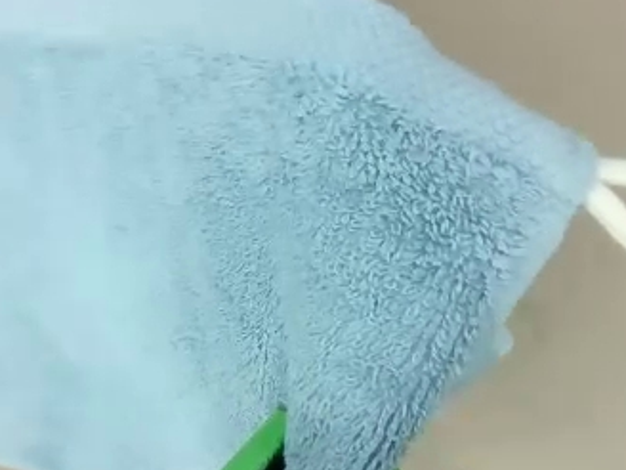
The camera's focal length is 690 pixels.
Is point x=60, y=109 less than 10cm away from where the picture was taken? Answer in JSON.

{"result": false}

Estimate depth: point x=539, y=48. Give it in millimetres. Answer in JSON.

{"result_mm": 216}

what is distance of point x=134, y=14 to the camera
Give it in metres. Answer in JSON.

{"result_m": 0.194}

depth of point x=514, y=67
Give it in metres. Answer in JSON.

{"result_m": 0.218}

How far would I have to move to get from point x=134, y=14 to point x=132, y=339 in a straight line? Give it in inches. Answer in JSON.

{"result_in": 4.3}

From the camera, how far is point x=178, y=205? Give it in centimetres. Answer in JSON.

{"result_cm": 20.7}

